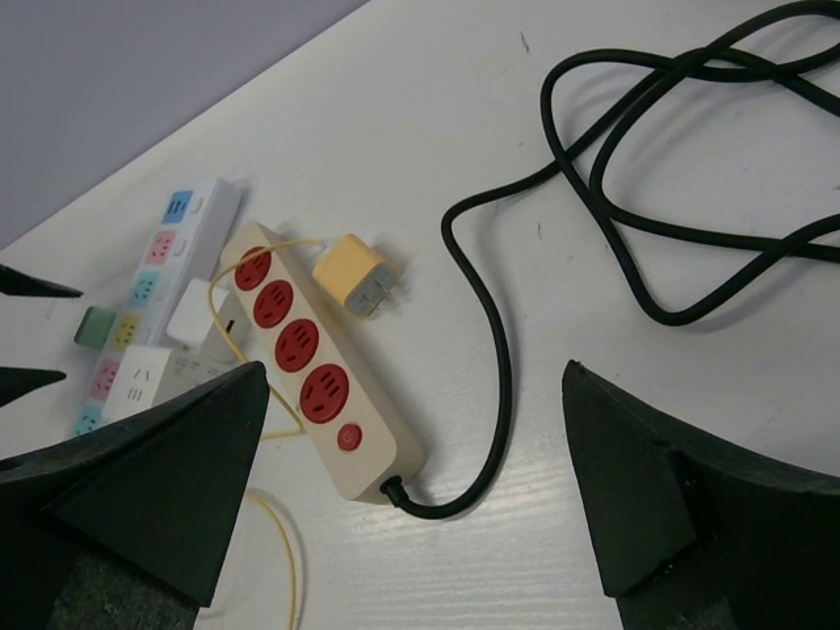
Which of the beige strip or the yellow plug would a wiper moving upward from the image's bottom border reach sooner?
Answer:
the beige strip
Swiping the yellow plug away from the gripper: left or right, from the camera's view?
Answer:
left
In image coordinates where y increases downward, which object has the smaller y value: the yellow plug or the beige strip?
Answer:
the yellow plug
